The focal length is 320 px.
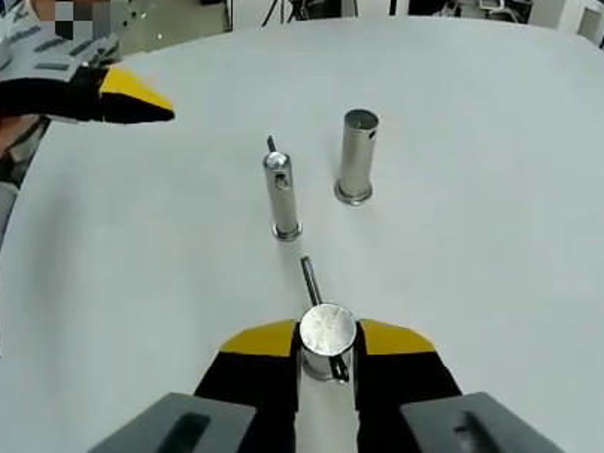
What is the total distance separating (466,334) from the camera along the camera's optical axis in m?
0.16

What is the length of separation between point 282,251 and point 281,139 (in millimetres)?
104

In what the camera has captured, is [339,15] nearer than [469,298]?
No

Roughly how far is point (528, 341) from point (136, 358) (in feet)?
0.77

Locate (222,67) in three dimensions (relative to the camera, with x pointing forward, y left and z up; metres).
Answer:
(0.328, 0.095, 0.183)

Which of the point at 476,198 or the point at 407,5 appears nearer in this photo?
the point at 476,198

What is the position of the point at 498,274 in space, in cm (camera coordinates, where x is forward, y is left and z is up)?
(17.8, -12.8, -3.6)

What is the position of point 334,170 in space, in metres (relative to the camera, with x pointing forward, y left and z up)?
(0.232, -0.025, 0.042)

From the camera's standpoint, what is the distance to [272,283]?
185 millimetres

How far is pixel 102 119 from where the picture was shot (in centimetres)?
15.3

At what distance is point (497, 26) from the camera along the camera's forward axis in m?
0.43

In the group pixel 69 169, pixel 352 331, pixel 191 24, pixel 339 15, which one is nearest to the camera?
pixel 352 331

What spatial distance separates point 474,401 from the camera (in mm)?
55

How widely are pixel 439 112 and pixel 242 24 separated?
1900 millimetres

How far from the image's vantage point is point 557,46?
405 millimetres

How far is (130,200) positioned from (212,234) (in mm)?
82

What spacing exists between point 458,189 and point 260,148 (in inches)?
6.29

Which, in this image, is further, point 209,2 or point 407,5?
point 209,2

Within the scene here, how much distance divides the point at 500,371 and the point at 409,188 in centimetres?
14.3

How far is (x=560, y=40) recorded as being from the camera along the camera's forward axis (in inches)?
16.94

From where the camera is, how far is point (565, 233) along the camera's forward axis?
188mm

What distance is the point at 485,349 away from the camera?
0.15 metres

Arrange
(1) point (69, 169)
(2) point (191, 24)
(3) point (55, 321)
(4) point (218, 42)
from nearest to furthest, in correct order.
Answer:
1. (3) point (55, 321)
2. (1) point (69, 169)
3. (4) point (218, 42)
4. (2) point (191, 24)
